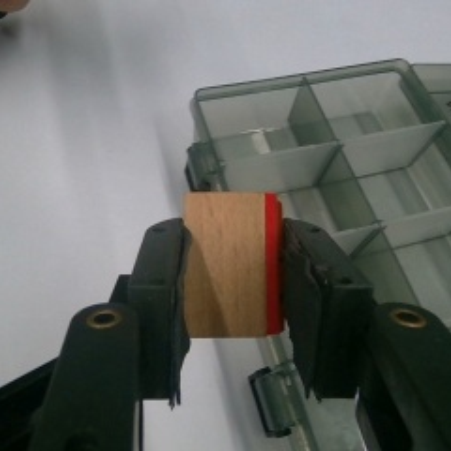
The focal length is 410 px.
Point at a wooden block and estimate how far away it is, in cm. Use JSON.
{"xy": [233, 220], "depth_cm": 8.5}
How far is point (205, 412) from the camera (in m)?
0.186
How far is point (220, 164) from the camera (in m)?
0.198
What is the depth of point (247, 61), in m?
0.289
